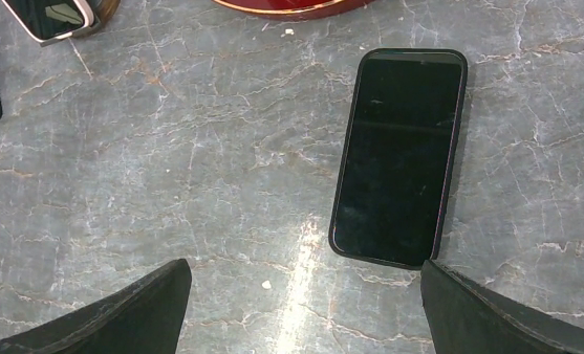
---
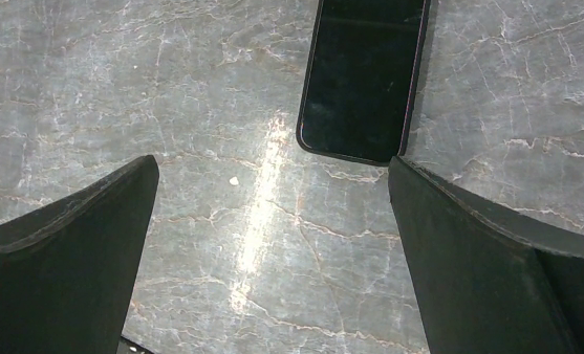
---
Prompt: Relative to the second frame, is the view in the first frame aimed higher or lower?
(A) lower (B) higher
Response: B

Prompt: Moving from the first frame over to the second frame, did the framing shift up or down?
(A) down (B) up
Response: A

